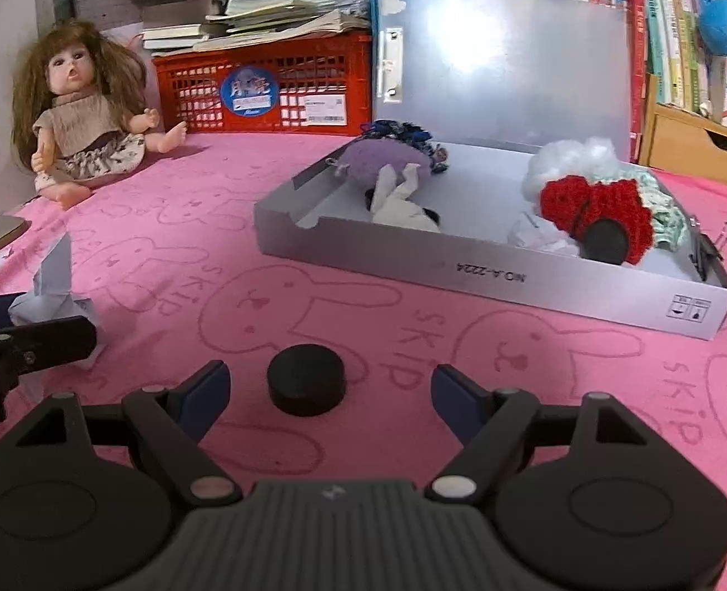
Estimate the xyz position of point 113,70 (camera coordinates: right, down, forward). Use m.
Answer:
(-0.321, -0.289, 0.405)

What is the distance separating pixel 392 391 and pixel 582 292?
11.5cm

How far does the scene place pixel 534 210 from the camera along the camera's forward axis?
0.308 meters

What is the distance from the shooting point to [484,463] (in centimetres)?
6.6

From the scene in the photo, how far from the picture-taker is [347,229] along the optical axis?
0.232m

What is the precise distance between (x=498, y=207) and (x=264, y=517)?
1.010ft

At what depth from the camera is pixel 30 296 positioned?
149 millimetres

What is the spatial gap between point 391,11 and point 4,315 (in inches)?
19.70

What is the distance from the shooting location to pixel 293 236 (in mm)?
249

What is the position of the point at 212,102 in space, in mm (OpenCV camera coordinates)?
(-239, -307, 576)

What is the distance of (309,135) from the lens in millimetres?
543

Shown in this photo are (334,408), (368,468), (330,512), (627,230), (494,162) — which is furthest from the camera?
(494,162)

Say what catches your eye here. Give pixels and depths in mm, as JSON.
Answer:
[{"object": "black disc", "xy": [604, 244], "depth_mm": 235}, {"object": "nearby grey cardboard tray", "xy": [495, 279], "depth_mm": 215}, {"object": "black round puck", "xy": [306, 380], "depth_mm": 167}]

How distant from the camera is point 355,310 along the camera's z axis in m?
0.220

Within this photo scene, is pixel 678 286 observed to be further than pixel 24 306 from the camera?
Yes

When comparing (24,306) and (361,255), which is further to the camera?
(361,255)

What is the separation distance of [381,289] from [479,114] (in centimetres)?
32.5

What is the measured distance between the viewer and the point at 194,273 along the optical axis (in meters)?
0.254
